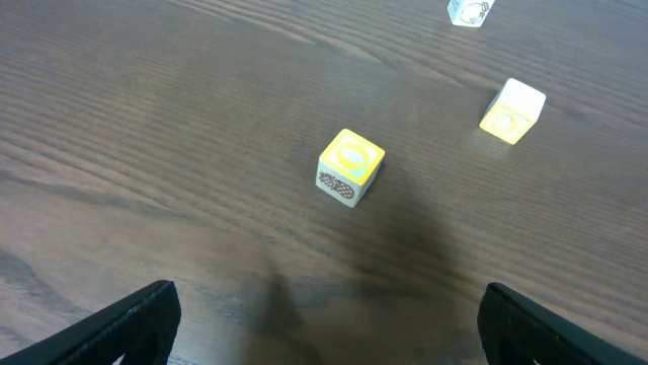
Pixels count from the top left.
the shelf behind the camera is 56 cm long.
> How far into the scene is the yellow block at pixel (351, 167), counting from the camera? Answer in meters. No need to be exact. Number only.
0.19
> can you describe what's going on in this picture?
three small pale cubes sit spread out on a brown wood-grain surface, and two of them show a yellow face. the dark tips of a gripper poke in at the bottom left and bottom right corners.
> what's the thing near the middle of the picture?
a small cube with a yellow top
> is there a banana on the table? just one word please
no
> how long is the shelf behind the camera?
the shelf is 56 cm long.
